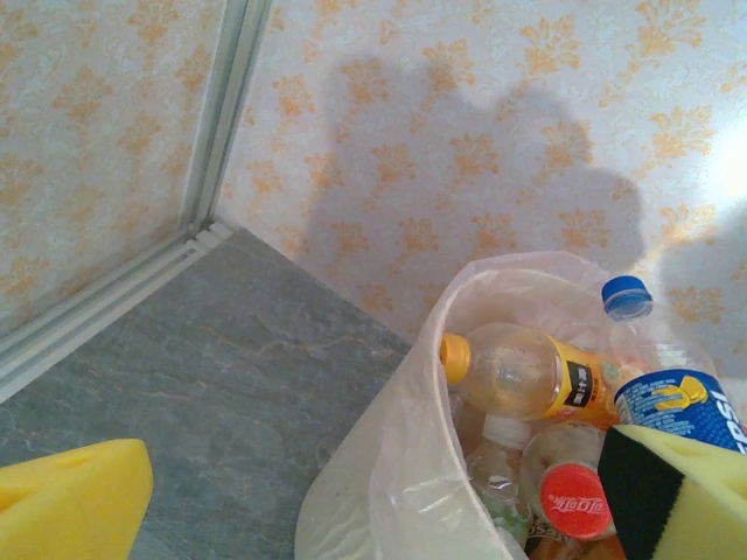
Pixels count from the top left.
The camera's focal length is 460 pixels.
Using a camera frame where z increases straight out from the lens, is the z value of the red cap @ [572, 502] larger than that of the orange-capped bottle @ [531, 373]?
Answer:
no
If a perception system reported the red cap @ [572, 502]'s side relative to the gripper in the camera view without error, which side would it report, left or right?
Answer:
right
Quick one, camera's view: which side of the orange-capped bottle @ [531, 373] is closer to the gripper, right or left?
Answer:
left
